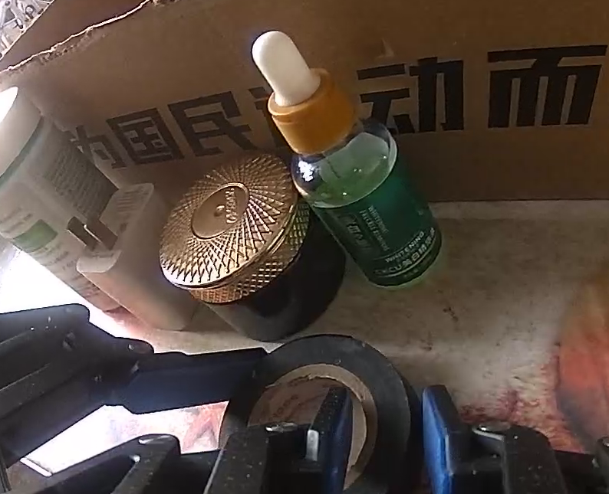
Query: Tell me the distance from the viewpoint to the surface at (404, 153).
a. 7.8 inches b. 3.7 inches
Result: a.
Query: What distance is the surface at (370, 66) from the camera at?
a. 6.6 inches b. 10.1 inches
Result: a.
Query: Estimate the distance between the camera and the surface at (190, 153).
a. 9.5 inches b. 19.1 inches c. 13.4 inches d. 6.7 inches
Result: a.
